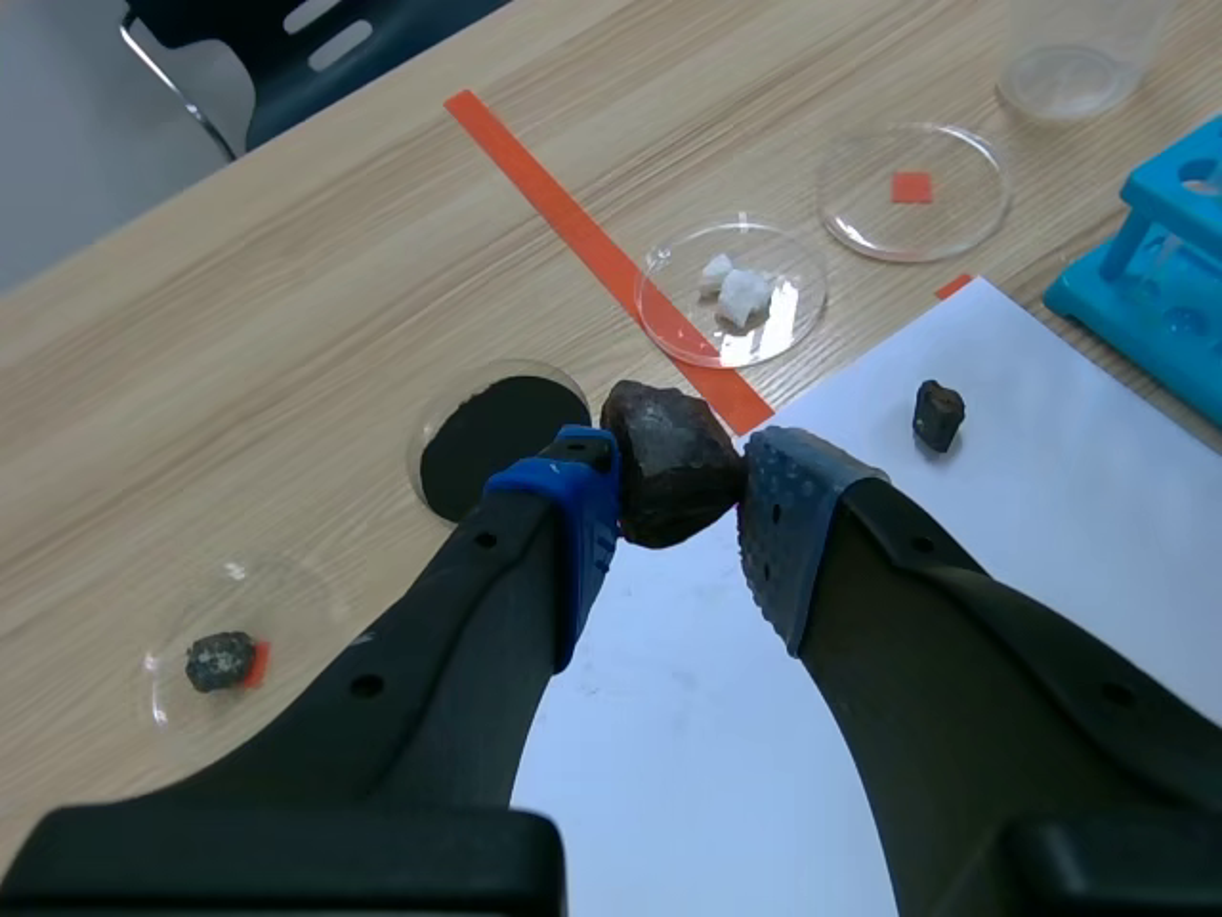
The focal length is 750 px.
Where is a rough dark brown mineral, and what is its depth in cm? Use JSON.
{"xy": [684, 472], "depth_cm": 13.7}
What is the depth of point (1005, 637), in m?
0.080
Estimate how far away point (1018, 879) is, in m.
0.053
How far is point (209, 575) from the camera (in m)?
0.355
